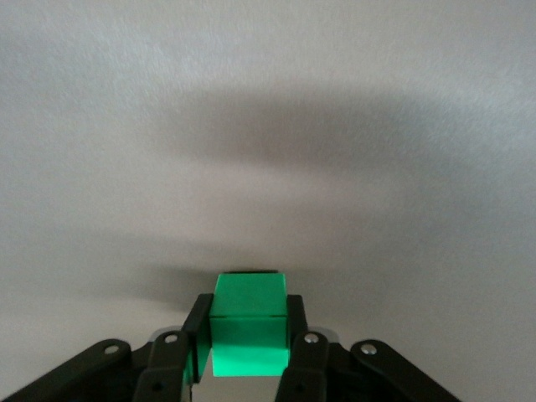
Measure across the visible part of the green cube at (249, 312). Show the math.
Real span ≈ 4.7 cm
Edge pixels: (249, 273), (249, 376)
Span in pixels = 376 - 273 = 103 px
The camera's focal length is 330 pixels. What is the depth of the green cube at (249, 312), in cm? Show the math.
Depth = focal length · real span / span in pixels = 330 · 4.7 / 103 = 15.1 cm
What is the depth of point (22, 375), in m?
0.195
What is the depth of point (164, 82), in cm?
14.5
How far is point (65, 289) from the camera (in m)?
0.177
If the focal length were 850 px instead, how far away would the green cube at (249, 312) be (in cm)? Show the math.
Depth = focal length · real span / span in pixels = 850 · 4.7 / 103 = 38.8 cm
